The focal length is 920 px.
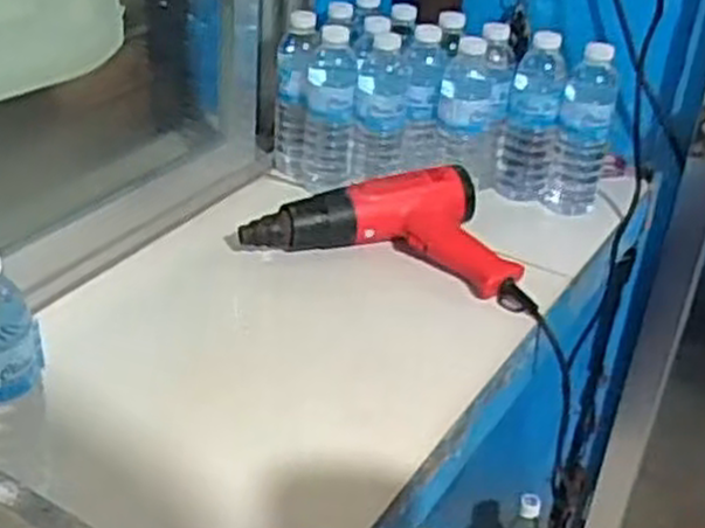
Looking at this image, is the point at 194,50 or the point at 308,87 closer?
the point at 308,87

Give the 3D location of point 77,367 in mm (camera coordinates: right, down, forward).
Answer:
(-248, 93, 815)

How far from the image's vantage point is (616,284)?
1.283 meters

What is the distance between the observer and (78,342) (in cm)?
84.9

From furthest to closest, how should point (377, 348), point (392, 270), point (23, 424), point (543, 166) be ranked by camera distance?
point (543, 166) → point (392, 270) → point (377, 348) → point (23, 424)

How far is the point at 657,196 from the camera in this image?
1.238 metres

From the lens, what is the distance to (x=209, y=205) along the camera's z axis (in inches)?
43.34

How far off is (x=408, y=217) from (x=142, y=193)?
0.301 metres

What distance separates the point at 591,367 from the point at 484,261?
490 mm

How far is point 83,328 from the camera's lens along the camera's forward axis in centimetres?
87.2

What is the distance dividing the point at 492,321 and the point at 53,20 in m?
0.517

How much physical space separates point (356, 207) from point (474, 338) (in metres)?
0.198

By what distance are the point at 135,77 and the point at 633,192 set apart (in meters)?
0.678

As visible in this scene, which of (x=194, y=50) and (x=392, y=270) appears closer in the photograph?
(x=392, y=270)

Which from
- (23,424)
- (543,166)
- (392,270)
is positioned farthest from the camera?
(543,166)

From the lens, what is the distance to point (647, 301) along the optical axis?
4.264 feet

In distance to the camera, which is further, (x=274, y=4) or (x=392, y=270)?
(x=274, y=4)

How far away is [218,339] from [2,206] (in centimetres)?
35.8

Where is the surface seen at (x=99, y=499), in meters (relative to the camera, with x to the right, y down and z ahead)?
(-0.189, 0.177, 0.678)

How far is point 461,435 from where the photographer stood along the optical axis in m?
0.830

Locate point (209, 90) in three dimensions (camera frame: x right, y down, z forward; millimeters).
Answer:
(-196, -238, 1255)

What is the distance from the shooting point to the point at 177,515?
0.694 m

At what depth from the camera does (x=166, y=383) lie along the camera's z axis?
2.757 feet
